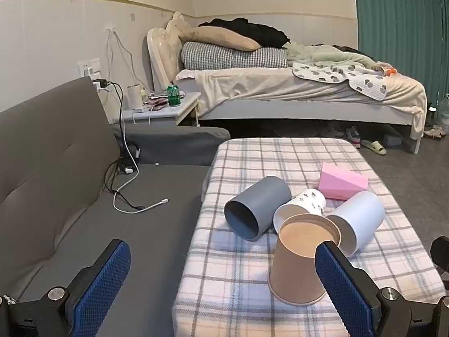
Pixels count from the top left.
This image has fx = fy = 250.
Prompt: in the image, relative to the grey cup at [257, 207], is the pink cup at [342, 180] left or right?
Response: right

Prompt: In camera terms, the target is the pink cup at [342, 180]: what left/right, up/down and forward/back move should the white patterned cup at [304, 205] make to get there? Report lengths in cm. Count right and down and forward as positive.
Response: 10.4, -3.3, 7.8

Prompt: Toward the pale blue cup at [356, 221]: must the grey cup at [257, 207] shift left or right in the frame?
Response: right

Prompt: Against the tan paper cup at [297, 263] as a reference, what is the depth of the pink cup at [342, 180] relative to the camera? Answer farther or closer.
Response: farther

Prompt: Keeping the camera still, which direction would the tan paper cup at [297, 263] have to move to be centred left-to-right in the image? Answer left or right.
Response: left

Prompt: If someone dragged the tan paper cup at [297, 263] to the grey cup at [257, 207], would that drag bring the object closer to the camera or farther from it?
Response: farther

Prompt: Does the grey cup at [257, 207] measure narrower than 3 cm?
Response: No.

